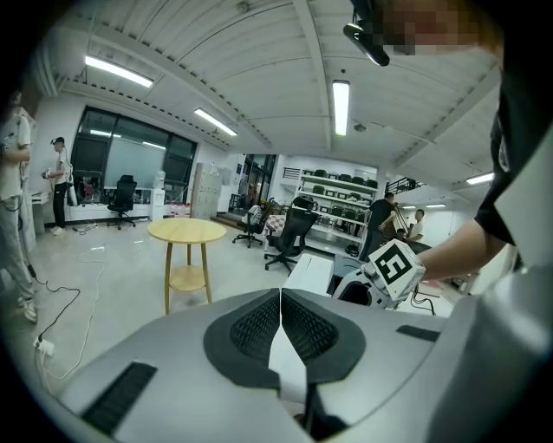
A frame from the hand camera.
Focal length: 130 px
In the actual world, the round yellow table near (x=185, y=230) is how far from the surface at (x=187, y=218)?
38.7 centimetres
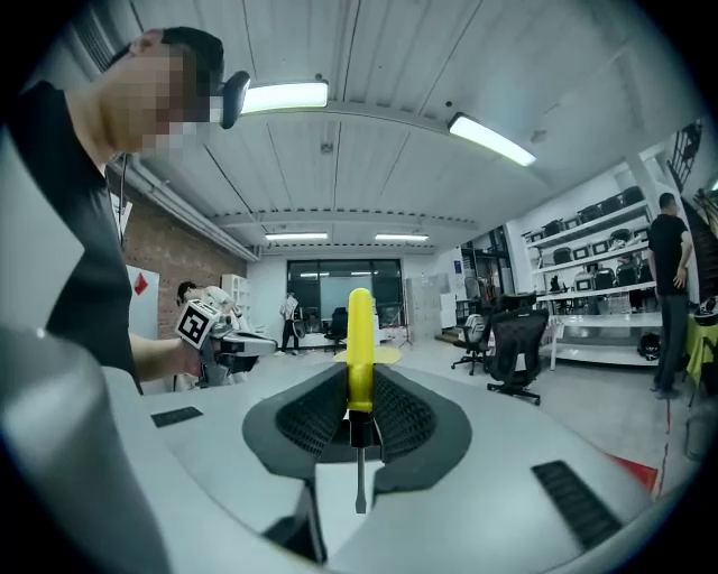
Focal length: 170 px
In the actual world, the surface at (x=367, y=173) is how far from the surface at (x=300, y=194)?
112.3 centimetres
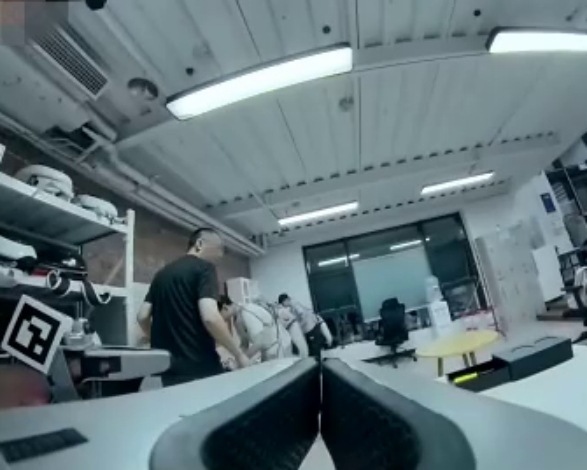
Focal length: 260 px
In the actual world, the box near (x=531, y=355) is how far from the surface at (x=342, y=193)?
383.5 centimetres
